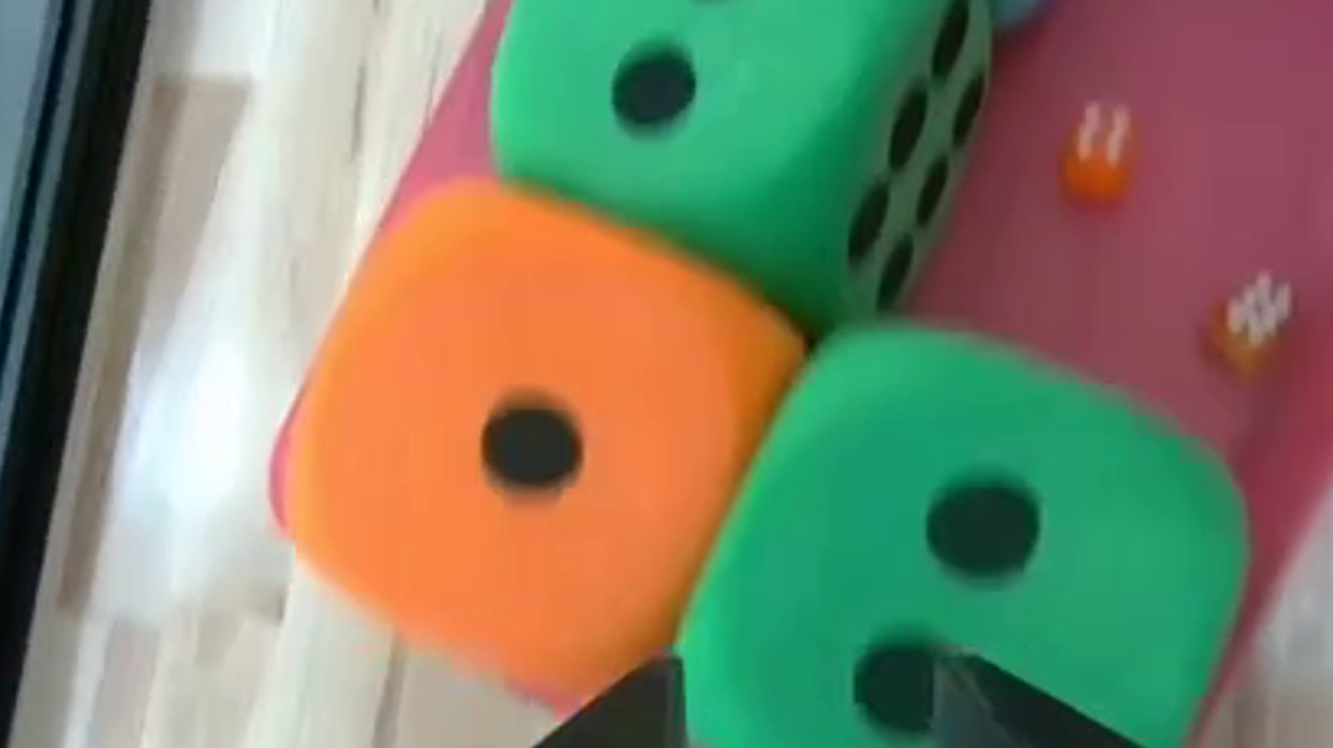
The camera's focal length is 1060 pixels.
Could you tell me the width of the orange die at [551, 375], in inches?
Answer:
3.0
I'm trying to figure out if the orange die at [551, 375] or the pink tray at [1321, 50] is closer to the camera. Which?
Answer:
orange die
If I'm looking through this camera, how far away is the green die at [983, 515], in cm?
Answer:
16.0
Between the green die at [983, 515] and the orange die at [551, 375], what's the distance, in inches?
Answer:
2.9
